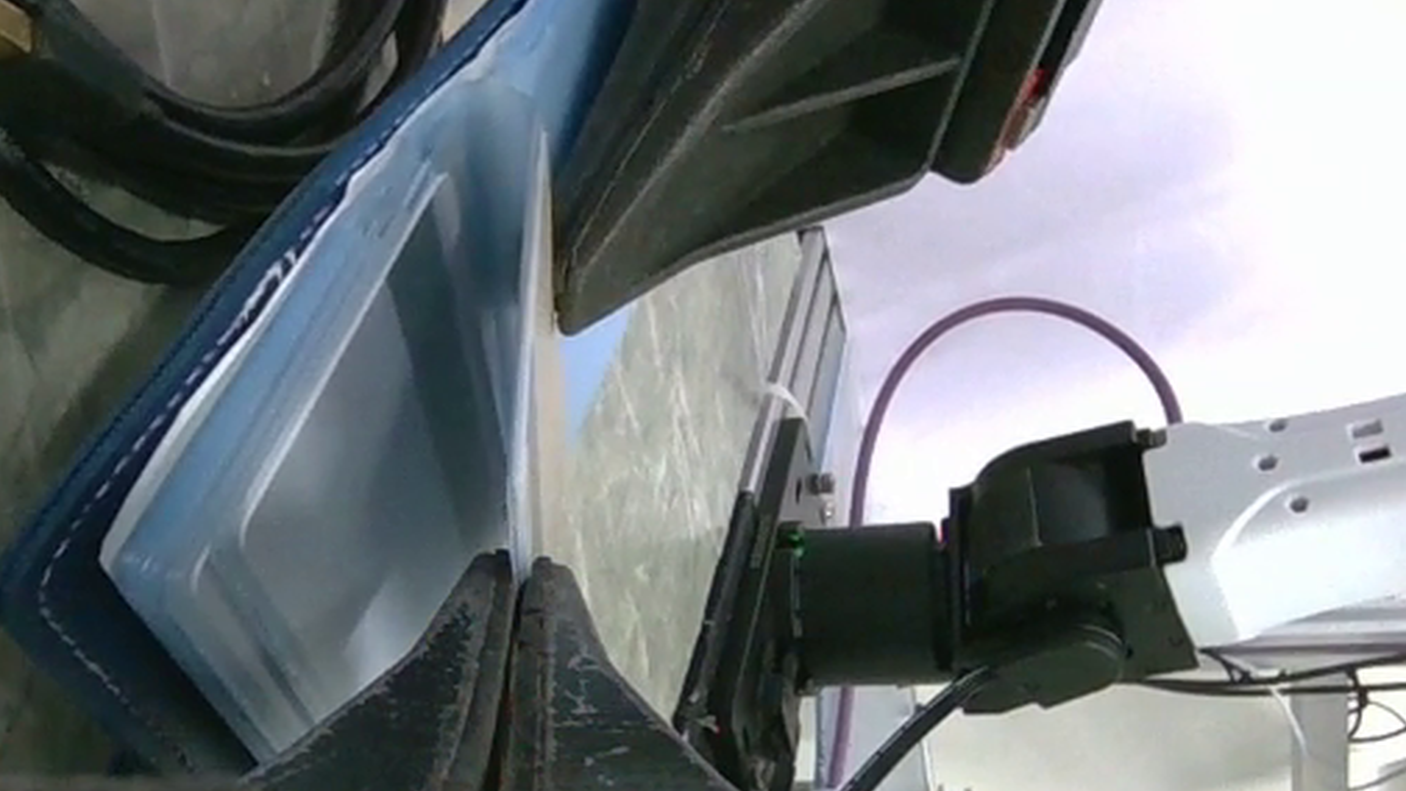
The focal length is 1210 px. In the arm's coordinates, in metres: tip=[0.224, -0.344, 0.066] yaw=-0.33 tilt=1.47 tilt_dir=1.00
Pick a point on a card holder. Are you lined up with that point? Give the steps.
Card holder: at (293, 460)
Spot straight below the gripper: (177, 621)
Offset right in the picture ≈ -0.030 m, ignoring height (the point only appears right of the landing spot because of the viewpoint)
Offset up in the picture ≈ 0.007 m
Picture right, in the arm's axes = (cos(yaw), sin(yaw)) = (cos(-0.33), sin(-0.33)) = (0.946, -0.324)
Picture up, in the arm's axes = (-sin(yaw), cos(yaw)) = (0.324, 0.946)
Move = offset right × picture right + offset up × picture up = -0.030 × (0.946, -0.324) + 0.007 × (0.324, 0.946) = (-0.026, 0.016) m
Goal = tip + move = (0.224, -0.344) + (-0.026, 0.016) = (0.198, -0.328) m
Length of the move = √((-0.026)² + 0.016²) = 0.031 m
Lined up (within 0.02 m)? 0.031 ≥ 0.02, so no
